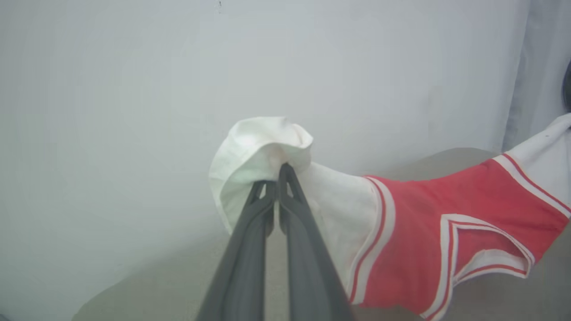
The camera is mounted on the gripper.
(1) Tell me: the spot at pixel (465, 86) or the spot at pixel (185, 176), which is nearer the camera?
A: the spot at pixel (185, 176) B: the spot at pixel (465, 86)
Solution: A: the spot at pixel (185, 176)
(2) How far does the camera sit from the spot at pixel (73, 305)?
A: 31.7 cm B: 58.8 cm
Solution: B: 58.8 cm
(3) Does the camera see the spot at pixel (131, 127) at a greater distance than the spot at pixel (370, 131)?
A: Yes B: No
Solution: B: No
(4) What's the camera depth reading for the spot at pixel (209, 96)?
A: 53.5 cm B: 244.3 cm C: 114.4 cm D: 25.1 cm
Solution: A: 53.5 cm
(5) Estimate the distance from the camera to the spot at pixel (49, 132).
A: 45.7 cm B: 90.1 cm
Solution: A: 45.7 cm
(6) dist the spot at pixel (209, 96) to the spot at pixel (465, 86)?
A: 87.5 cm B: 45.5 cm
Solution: A: 87.5 cm
